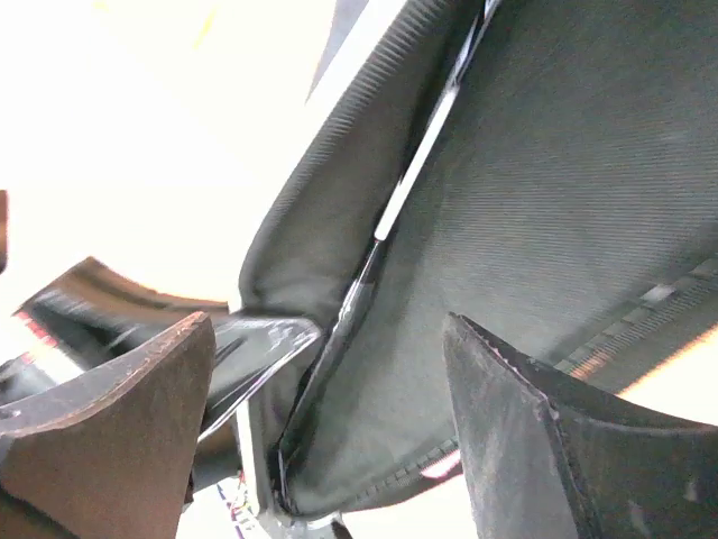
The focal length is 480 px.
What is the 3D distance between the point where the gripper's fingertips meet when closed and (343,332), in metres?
0.110

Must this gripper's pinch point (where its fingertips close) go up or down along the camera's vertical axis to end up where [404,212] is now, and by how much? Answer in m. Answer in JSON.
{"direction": "up", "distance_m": 0.044}

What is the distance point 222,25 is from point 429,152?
30.0cm

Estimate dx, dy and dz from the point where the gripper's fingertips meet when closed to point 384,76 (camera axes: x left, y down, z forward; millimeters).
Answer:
(-24, -83, 16)

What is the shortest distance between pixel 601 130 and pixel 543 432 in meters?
0.129

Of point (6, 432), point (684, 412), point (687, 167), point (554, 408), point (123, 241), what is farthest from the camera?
point (123, 241)

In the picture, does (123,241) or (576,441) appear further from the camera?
(123,241)

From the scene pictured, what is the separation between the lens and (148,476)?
9.5cm

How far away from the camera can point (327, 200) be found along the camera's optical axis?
19.7 centimetres

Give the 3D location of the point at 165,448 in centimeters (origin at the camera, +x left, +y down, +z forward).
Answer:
(4.3, 4.0, 10.5)

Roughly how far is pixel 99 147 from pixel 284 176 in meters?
0.501

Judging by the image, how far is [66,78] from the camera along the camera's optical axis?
536 millimetres

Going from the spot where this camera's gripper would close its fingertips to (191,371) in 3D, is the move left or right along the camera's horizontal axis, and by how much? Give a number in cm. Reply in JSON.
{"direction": "left", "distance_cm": 2.8}

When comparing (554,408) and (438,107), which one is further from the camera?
(438,107)

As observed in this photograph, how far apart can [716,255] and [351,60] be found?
12.8 centimetres

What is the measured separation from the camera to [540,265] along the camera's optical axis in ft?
0.634

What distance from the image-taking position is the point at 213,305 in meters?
0.235

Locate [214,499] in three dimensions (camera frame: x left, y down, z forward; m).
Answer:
(0.162, 0.258, 0.529)

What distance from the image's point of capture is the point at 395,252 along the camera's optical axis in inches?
9.28

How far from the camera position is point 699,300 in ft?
0.507

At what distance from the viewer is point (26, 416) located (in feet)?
0.232

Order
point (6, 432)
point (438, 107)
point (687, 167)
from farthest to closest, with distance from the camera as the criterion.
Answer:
point (438, 107), point (687, 167), point (6, 432)

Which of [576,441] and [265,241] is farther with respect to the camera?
[265,241]

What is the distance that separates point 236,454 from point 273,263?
1.002 feet

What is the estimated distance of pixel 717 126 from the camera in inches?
5.83

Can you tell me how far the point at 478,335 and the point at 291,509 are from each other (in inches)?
10.02

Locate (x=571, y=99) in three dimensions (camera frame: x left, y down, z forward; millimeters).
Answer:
(-75, -61, 175)
